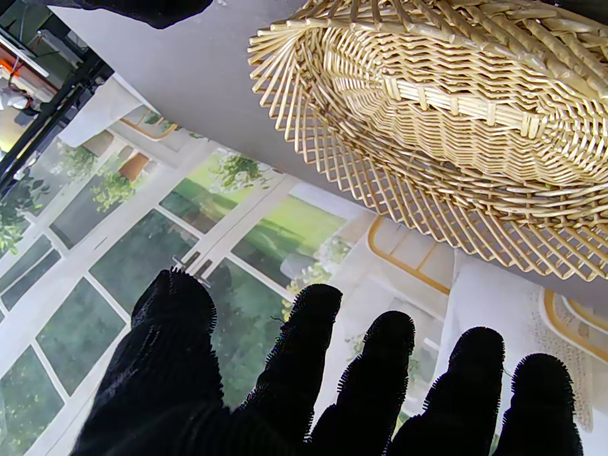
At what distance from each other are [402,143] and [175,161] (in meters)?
0.69

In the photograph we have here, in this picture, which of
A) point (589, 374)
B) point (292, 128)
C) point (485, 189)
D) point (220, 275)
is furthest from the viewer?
point (220, 275)

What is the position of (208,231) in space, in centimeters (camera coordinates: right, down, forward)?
(-19.7, 0.8, 73.9)

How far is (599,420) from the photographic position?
377mm

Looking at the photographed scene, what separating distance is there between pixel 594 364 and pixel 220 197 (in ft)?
2.34

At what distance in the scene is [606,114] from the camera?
0.613ft

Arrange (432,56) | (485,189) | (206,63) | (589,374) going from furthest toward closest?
(206,63) → (589,374) → (485,189) → (432,56)

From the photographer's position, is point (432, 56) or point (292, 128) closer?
point (432, 56)

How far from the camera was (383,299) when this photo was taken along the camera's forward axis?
0.54 m

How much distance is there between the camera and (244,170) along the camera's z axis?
0.81 meters

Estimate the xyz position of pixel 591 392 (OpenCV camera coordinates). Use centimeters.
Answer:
(35.8, 20.5, 39.2)

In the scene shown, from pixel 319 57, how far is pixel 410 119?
9.5 cm

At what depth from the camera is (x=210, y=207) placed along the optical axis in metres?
0.78

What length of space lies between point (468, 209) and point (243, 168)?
59.2cm

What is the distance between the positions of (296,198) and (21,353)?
0.64 m

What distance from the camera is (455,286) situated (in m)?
0.51

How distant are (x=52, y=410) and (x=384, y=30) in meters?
0.79

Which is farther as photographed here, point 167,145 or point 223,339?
point 167,145

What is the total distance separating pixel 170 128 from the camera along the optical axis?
3.198ft

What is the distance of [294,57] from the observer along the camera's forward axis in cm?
29.3

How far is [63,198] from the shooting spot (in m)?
0.95

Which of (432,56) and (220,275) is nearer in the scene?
(432,56)

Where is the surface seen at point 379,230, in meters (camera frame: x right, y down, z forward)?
(0.134, 0.005, 0.605)
